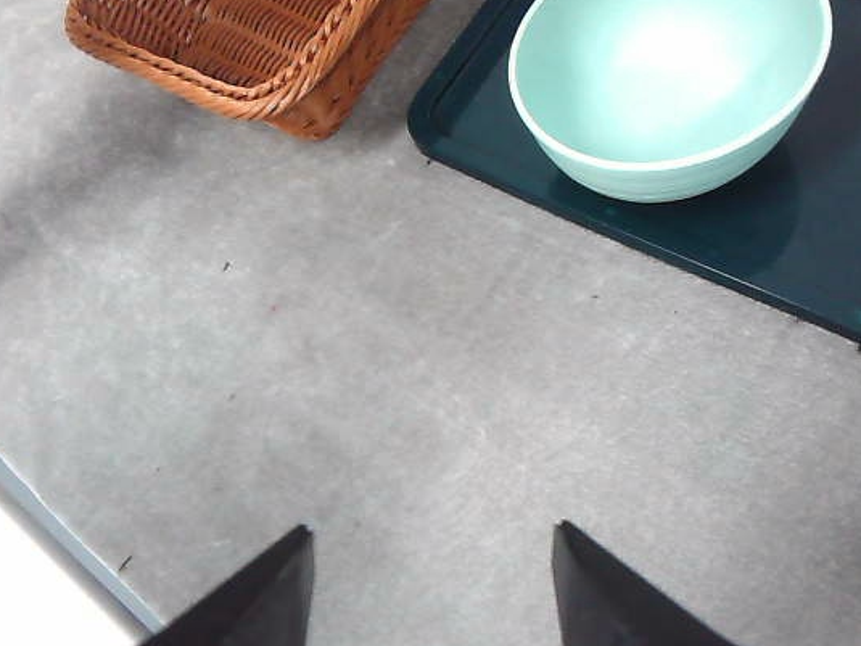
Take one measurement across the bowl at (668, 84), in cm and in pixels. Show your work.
Real size ≈ 10.9 cm
Opposite edges: (510, 95), (810, 95)
Size in the image = 810 - 510 = 300 px
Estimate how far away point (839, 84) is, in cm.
31.8
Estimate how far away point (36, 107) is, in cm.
49.4
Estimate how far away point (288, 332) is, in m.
0.361
